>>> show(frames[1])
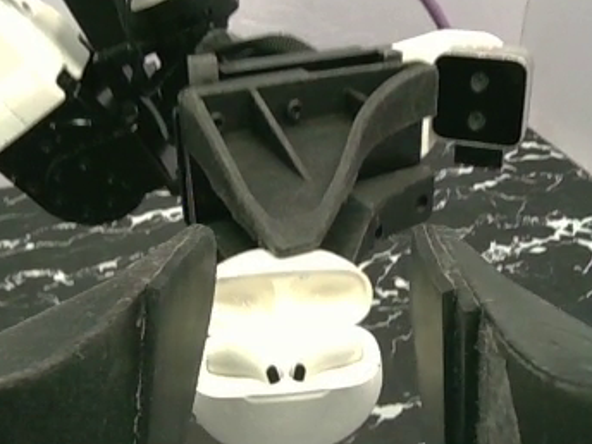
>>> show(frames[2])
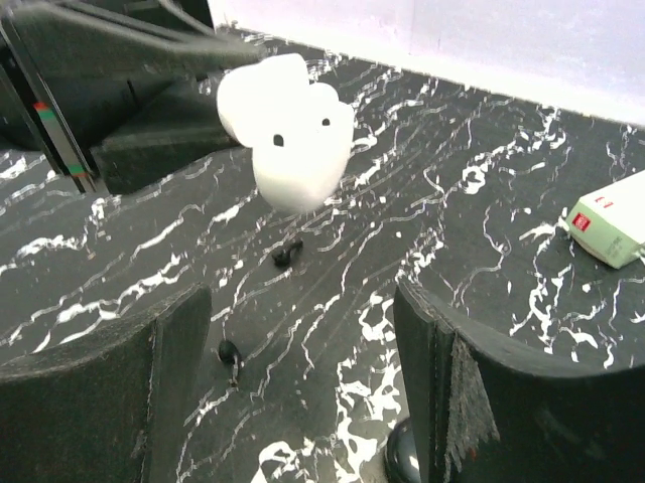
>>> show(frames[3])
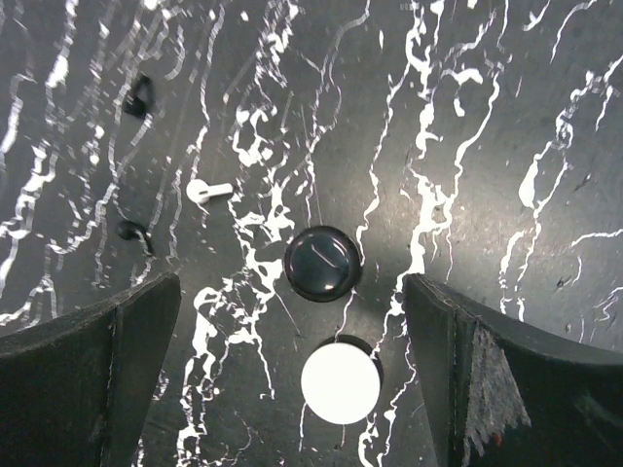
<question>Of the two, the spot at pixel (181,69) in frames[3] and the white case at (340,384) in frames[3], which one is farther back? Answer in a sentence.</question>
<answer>I think the spot at pixel (181,69) in frames[3].</answer>
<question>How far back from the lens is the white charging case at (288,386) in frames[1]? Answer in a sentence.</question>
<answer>It's 16.8 cm away.</answer>
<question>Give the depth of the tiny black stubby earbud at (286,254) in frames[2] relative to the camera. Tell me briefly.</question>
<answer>Somewhere near 34.6 cm.</answer>
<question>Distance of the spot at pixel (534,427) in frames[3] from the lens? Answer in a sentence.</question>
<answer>The camera is 6.7 cm from the spot at pixel (534,427) in frames[3].</answer>
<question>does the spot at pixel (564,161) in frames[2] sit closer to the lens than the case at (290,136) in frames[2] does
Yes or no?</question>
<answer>no</answer>
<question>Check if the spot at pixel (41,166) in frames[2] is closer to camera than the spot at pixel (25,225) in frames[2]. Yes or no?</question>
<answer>no</answer>
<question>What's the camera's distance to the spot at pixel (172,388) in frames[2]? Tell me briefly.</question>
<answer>10.8 cm or so.</answer>
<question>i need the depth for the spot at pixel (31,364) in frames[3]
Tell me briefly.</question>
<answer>Looks like 6.7 cm.</answer>
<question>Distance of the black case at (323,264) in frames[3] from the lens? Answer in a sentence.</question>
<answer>The black case at (323,264) in frames[3] sits about 23.8 cm away.</answer>
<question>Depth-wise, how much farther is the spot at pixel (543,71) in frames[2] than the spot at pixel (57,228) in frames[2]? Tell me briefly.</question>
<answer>Around 9.0 cm deeper.</answer>
